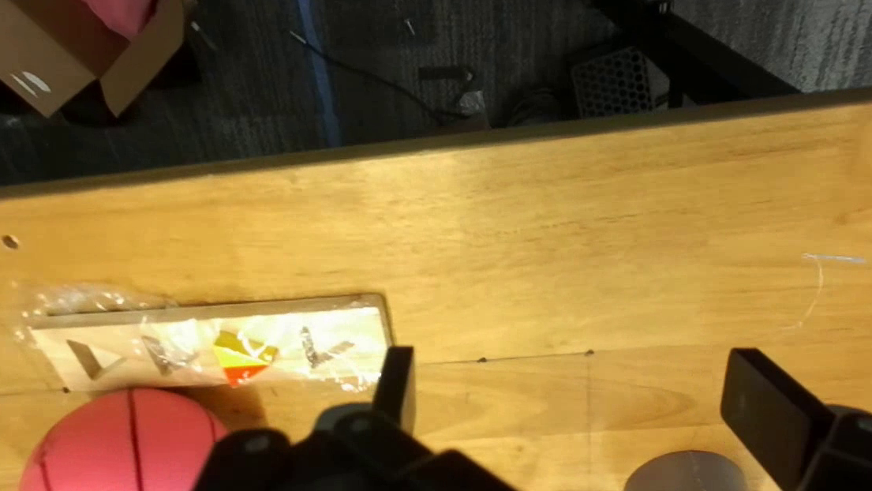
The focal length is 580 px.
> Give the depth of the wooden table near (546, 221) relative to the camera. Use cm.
31.5
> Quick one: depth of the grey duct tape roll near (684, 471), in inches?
16.1
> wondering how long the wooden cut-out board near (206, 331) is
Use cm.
21.9
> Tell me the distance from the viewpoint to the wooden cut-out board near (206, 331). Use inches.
13.7
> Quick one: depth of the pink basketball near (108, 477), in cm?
31.7
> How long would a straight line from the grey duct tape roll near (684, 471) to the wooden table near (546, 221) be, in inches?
8.7
